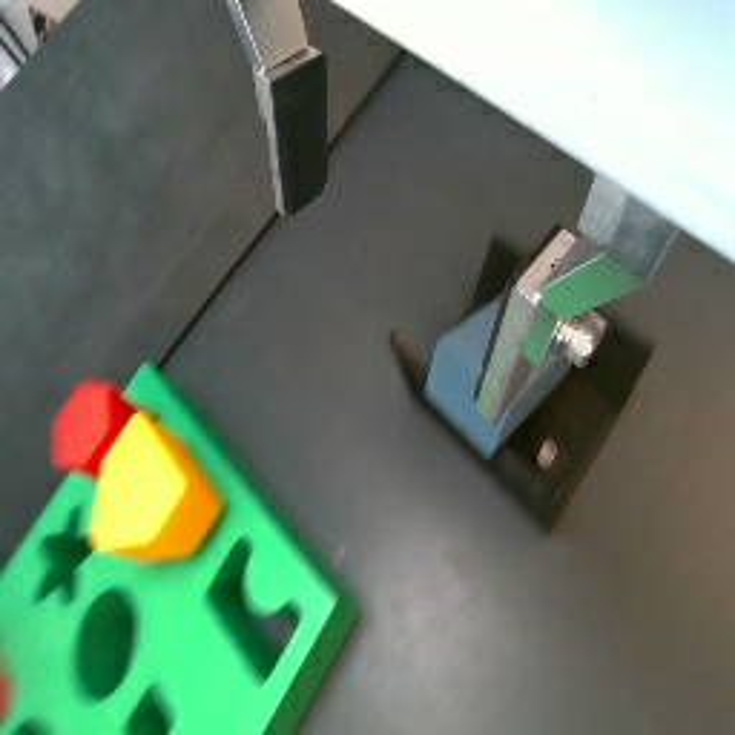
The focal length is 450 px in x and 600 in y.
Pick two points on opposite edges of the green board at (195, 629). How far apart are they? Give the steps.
Physical size ≈ 23.9 cm
Edges: (39, 523), (305, 704)
Size in pixels = √((305 − 39)² + (704 − 523)²) = 322 px
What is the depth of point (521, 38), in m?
0.069
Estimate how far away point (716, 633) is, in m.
0.247
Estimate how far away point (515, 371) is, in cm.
12.0
